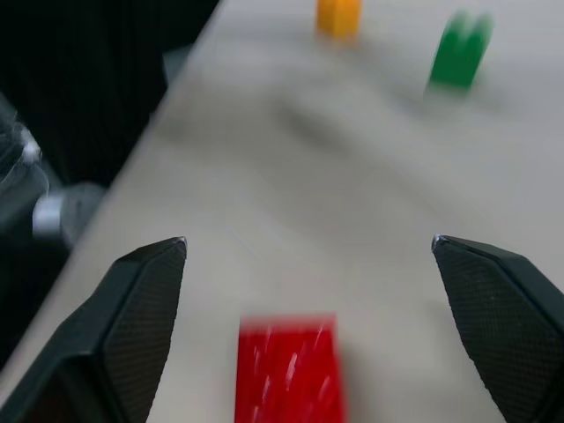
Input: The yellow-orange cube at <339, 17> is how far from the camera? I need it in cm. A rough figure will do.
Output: Its depth is about 31 cm.
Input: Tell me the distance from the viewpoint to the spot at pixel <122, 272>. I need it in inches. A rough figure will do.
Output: The spot at pixel <122, 272> sits about 3 in away.
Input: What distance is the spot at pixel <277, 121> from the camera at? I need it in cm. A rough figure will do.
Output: Roughly 24 cm from the viewpoint.
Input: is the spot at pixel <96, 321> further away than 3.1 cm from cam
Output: yes
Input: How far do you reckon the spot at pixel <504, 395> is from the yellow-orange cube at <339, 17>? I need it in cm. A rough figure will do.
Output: They're about 32 cm apart.
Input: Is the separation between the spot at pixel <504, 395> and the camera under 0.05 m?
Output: no
